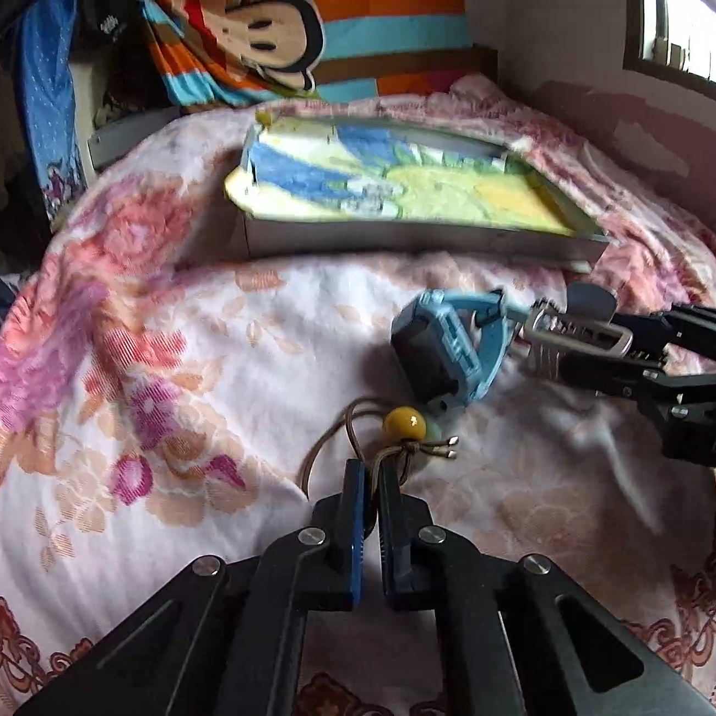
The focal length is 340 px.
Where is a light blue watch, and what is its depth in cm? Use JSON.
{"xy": [440, 353], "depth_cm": 14.3}
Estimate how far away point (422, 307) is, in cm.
14.6
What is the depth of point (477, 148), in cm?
37.4
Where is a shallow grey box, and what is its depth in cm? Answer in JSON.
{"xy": [402, 243], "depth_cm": 22.3}
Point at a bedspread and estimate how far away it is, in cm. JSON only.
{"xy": [154, 331], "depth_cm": 15.2}
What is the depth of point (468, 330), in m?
0.19
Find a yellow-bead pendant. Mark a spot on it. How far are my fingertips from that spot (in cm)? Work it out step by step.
Where the fingertips would meet: at (368, 472), depth ≈ 13.1 cm
Yellow-bead pendant: at (403, 423), depth ≈ 13.5 cm
Ahead = object depth - fingertip depth = 13.5 - 13.1 = 0.4 cm
Right of the fingertips ≈ 1.4 cm
Down from the fingertips ≈ -1.9 cm
Total distance = √(ahead² + right² + down²) = √(0.4² + 1.4² + (-1.9)²) = 2.4 cm
